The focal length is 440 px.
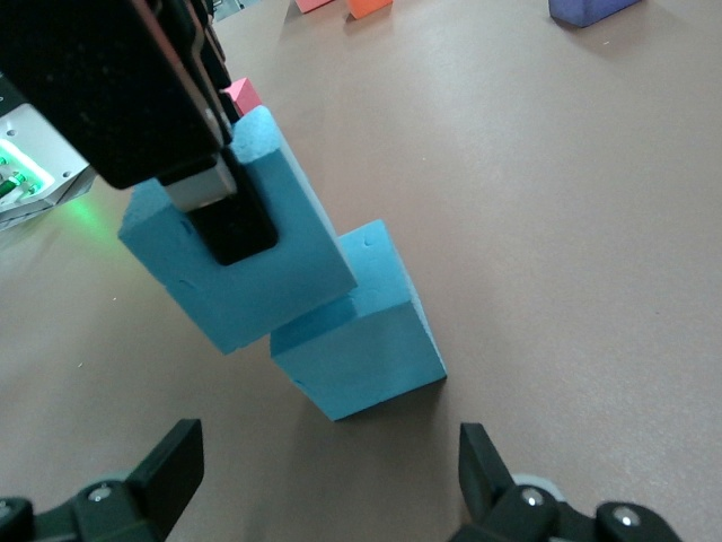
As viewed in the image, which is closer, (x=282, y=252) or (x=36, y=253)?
(x=282, y=252)

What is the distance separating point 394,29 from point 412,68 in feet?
0.491

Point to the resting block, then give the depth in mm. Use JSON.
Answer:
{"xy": [366, 334], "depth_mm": 180}

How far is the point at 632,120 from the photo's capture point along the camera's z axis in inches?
11.22

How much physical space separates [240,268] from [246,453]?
4.75 inches

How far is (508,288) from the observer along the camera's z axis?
0.232 meters

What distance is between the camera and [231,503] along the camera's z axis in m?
0.208

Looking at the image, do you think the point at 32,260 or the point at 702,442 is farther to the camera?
the point at 32,260

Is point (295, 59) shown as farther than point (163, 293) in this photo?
Yes

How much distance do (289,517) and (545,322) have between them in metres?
0.149

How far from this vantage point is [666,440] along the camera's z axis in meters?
0.160

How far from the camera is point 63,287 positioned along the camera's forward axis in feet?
1.412

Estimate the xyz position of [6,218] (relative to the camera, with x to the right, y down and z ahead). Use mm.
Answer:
(-535, -81, 647)

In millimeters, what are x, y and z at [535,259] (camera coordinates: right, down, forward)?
(94, -7, 238)

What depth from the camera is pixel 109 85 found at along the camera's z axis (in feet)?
0.311

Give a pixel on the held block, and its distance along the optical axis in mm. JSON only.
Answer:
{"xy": [289, 269], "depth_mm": 155}

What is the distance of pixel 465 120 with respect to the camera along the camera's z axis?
0.360 meters

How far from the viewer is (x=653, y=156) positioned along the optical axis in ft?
0.841

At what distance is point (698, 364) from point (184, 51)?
0.699 ft
